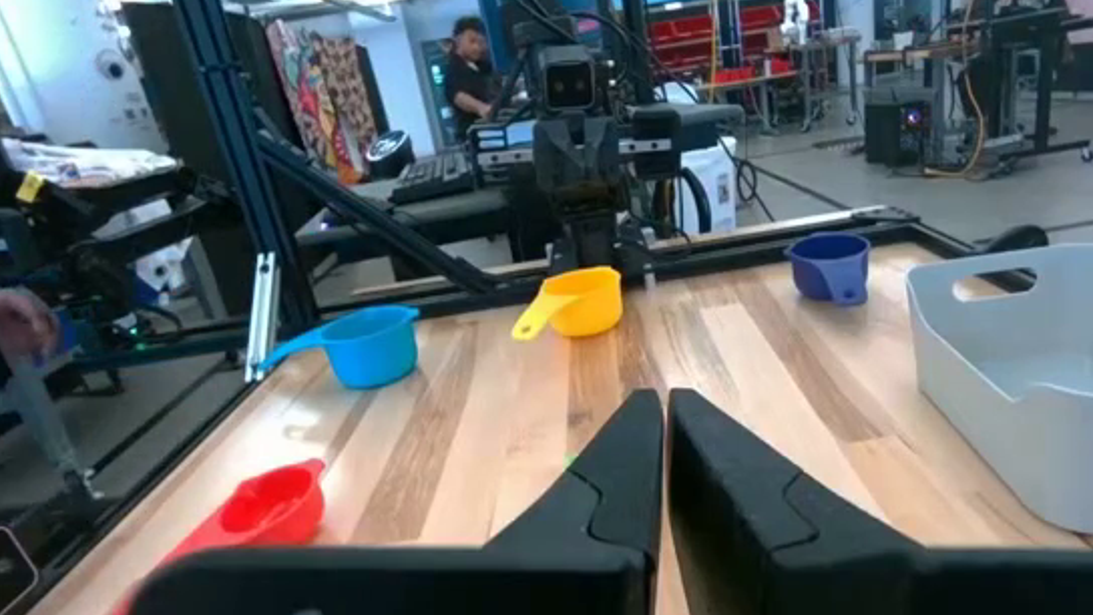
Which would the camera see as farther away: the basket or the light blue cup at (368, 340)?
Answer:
the light blue cup
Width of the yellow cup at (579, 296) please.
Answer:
approximately 8.8 centimeters
